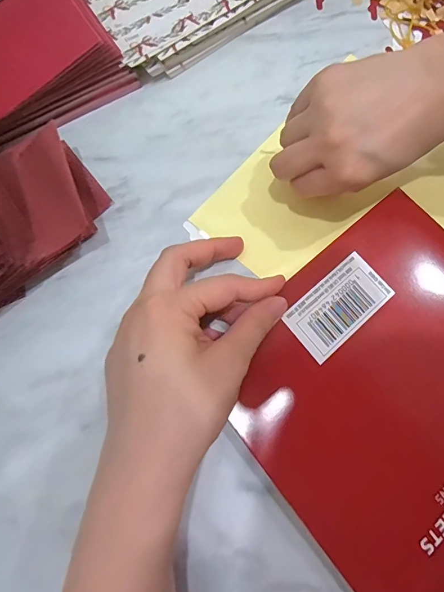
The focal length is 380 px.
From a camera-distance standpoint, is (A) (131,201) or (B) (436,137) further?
(A) (131,201)

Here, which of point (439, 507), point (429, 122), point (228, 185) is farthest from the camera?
point (228, 185)

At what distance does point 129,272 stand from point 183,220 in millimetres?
54

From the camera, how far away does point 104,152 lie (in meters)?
0.314

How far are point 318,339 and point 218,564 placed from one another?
13.5 centimetres

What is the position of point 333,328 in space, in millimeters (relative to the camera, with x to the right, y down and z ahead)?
(75, 18, 251)

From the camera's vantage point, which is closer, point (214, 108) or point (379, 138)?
point (379, 138)

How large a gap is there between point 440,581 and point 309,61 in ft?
1.232

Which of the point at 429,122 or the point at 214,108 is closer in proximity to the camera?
the point at 429,122

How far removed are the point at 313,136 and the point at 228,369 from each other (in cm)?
13.8

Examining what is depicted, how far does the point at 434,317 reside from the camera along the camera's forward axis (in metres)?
0.237

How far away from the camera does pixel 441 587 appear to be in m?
0.222

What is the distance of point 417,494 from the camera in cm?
22.9

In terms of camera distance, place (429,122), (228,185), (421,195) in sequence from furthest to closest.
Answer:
(228,185) > (421,195) > (429,122)

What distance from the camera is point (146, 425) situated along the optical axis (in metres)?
0.201

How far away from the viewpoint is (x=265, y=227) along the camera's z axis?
11.15 inches

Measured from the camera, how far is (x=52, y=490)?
0.904 feet

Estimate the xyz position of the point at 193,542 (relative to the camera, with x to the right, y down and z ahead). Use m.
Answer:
(-0.012, 0.135, 0.259)

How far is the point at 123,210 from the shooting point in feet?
1.002

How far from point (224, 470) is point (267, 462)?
0.031 m

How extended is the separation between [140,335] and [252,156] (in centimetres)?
16.9

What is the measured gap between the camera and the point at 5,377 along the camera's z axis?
11.72 inches

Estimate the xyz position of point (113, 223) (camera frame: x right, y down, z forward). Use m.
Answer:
(-0.081, -0.061, 0.305)
